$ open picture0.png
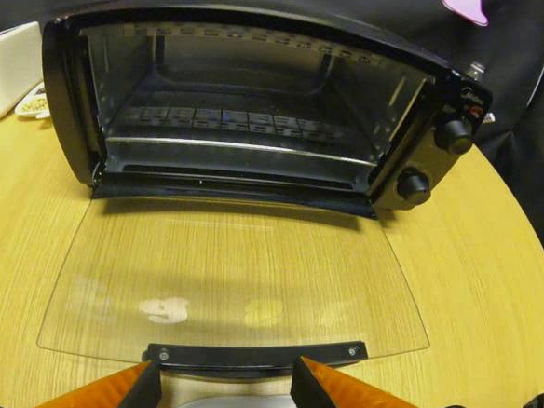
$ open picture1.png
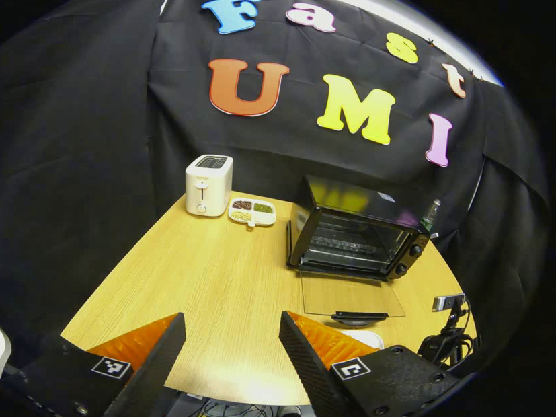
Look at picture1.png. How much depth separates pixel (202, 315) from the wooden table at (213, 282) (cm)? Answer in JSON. {"result_cm": 8.5}
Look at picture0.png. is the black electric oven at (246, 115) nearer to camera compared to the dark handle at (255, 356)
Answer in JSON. {"result": false}
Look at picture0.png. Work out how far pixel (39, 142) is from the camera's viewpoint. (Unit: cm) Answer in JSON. {"result_cm": 30.0}
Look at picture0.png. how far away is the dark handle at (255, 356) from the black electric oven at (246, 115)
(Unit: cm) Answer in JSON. {"result_cm": 27.6}
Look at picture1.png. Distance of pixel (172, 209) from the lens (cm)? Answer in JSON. {"result_cm": 63.4}
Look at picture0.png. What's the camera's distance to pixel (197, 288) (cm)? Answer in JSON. {"result_cm": 22.1}
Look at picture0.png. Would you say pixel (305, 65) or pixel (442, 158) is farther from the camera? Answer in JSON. {"result": "pixel (305, 65)"}
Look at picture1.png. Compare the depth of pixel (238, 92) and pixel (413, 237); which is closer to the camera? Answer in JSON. {"result": "pixel (413, 237)"}
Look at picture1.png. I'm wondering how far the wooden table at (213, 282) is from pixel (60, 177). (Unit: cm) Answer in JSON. {"result_cm": 59.1}
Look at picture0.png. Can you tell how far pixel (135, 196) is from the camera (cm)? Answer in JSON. {"result_cm": 24.4}
